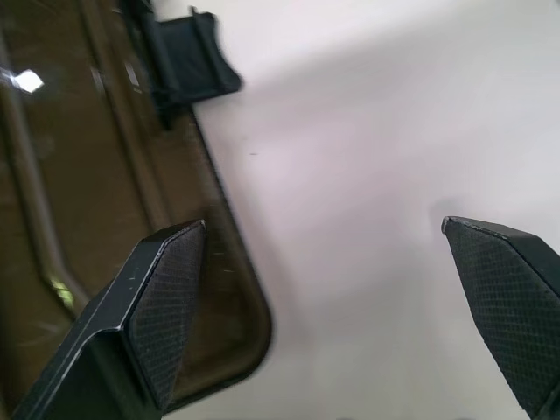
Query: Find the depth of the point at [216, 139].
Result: It's 11.6 centimetres away.
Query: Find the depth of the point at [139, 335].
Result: It's 6.1 centimetres away.
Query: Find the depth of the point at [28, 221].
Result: It's 10.2 centimetres away.
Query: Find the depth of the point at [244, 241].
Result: It's 10.8 centimetres away.
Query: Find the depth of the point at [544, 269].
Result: It's 6.5 centimetres away.
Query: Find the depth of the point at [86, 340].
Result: It's 5.5 centimetres away.
